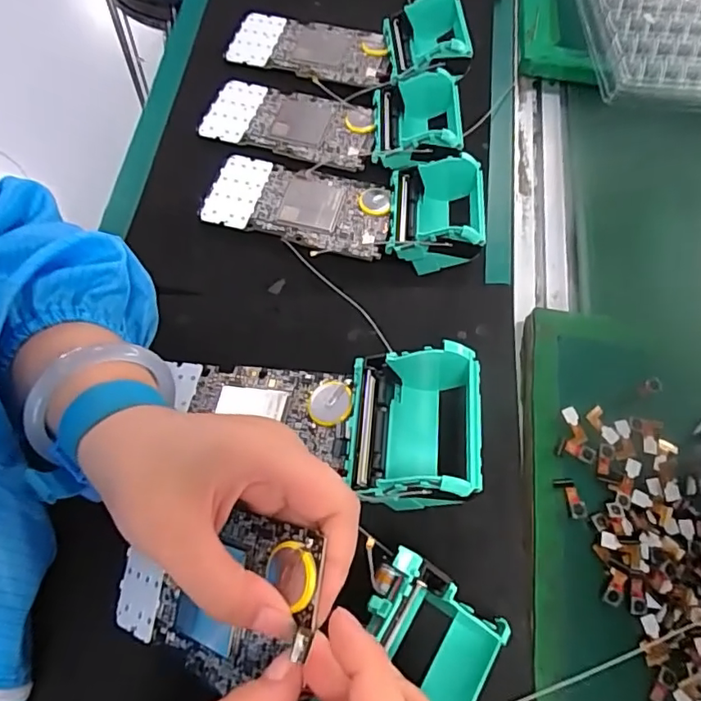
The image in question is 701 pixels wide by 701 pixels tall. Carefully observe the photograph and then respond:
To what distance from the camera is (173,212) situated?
38.8 cm

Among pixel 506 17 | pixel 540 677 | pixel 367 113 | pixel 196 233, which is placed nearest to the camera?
pixel 540 677

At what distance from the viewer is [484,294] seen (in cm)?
30.2

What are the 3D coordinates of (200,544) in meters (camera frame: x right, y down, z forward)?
(-0.053, 0.068, 0.193)

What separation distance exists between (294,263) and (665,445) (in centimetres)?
25.9

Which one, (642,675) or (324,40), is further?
(324,40)

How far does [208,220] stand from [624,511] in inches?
12.69

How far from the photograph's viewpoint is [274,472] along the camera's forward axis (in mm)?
196

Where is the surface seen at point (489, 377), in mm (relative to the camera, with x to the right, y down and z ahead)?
(73, 14, 287)

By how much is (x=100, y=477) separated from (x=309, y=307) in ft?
0.500

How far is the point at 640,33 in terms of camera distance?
466 mm

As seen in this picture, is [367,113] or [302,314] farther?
[367,113]

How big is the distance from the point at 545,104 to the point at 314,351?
331 mm

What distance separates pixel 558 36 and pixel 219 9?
0.301 m

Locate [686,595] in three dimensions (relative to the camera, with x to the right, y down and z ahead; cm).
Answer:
(17.9, 13.1, 29.3)

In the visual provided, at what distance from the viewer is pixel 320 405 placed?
0.936 feet

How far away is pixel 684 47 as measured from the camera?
0.465 metres

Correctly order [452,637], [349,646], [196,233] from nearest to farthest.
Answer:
1. [349,646]
2. [452,637]
3. [196,233]

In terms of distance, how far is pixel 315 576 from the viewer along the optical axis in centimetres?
19.5

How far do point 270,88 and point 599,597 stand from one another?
0.424 meters

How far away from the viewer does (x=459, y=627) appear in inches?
9.39

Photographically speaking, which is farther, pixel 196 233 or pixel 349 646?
pixel 196 233

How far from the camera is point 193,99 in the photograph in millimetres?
432
